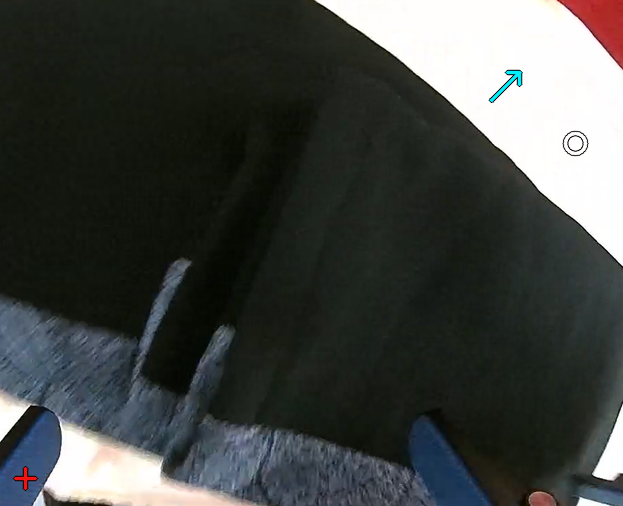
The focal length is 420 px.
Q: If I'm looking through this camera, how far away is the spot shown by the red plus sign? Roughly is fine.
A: ~7 centimetres
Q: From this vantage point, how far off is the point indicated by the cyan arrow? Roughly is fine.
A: ~41 centimetres
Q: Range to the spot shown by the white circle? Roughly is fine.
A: ~43 centimetres
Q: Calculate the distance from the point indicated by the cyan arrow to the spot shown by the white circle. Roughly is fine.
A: ~11 centimetres
